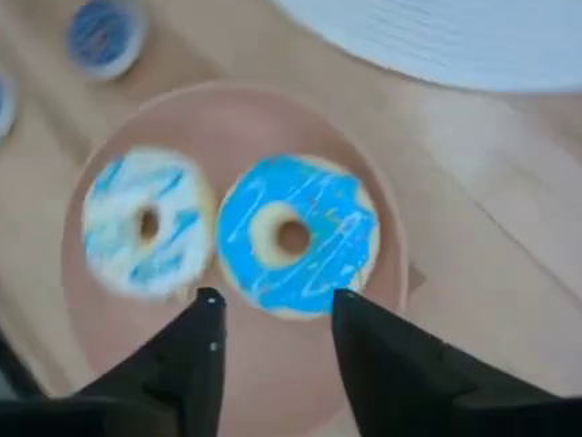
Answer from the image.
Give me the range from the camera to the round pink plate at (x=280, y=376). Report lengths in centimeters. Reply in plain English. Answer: 23.3 centimetres.
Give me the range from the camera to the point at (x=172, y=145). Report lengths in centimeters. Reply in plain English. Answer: 24.7 centimetres.
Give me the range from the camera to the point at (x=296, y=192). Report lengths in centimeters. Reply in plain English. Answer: 21.0 centimetres.
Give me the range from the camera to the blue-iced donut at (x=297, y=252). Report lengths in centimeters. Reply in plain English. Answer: 21.2 centimetres.
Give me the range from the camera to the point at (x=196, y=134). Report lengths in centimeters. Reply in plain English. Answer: 24.4 centimetres.
